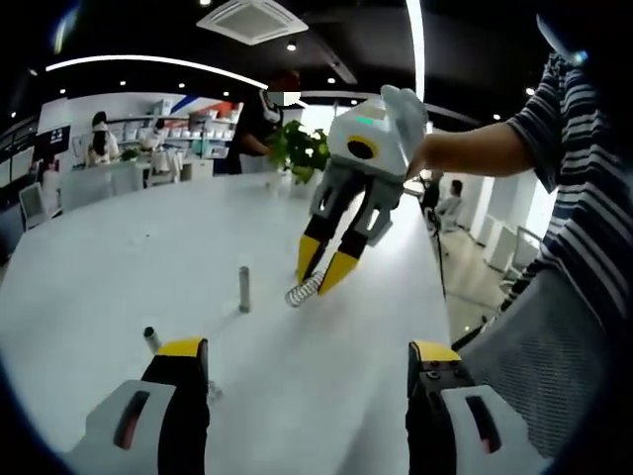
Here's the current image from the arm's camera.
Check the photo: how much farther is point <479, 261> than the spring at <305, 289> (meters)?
2.68
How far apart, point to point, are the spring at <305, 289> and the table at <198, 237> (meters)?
0.31
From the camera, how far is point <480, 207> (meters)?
3.81
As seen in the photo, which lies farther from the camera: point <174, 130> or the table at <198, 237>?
point <174, 130>
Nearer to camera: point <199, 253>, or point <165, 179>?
point <199, 253>
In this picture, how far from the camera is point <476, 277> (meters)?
2.32
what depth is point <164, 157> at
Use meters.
1.97
